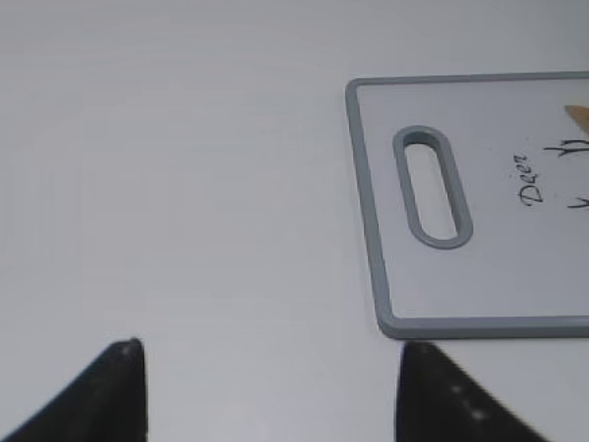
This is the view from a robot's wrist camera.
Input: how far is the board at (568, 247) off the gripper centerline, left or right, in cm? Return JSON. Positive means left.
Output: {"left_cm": -18.6}
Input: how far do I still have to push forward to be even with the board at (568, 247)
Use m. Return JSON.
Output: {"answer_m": 0.277}
